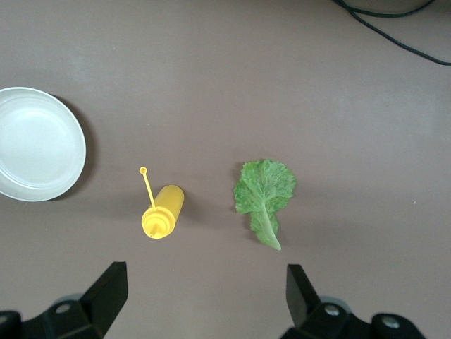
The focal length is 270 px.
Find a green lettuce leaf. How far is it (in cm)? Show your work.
Location: (265, 186)
Endpoints: (254, 231), (271, 160)
Size in pixels = sqrt((271 - 254)**2 + (231 - 160)**2) = 73 px
Physical size ~ 14.0 cm
Depth = focal length * physical size / size in pixels = 270 * 14.0 / 73 = 51.8 cm
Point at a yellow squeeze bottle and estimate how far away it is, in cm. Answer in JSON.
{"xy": [158, 220], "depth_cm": 37.3}
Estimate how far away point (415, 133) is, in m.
0.53
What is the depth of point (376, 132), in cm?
52.3
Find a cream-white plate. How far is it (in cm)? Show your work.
Location: (43, 145)
Endpoints: (42, 92), (42, 200)
Size in pixels = 200 - 92 = 108 px
Physical size ~ 19.2 cm
Depth = focal length * physical size / size in pixels = 270 * 19.2 / 108 = 48.0 cm
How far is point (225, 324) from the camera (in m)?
0.58
